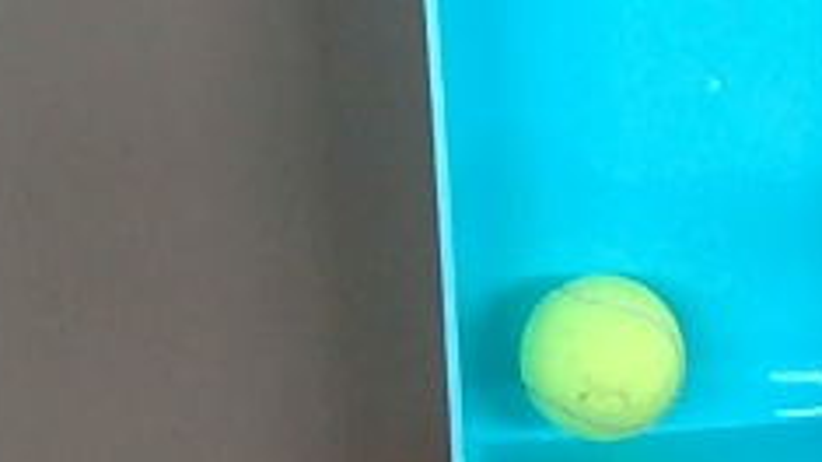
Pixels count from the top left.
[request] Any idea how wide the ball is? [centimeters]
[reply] 6.4cm
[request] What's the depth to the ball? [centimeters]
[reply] 52.3cm
